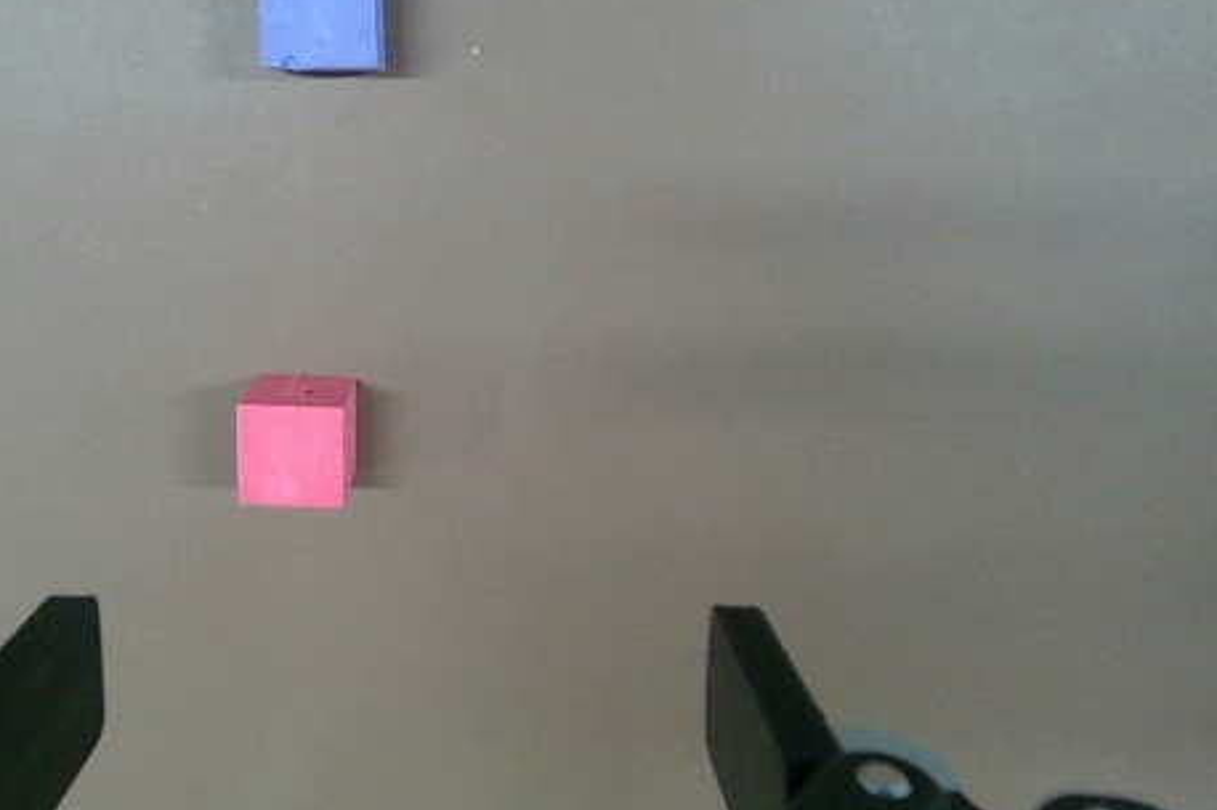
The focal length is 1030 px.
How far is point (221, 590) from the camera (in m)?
0.649
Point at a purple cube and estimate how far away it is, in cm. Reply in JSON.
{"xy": [320, 14], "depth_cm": 53.4}
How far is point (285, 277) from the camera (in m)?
0.616
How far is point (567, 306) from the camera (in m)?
0.619
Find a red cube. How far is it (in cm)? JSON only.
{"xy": [298, 439], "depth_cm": 57.2}
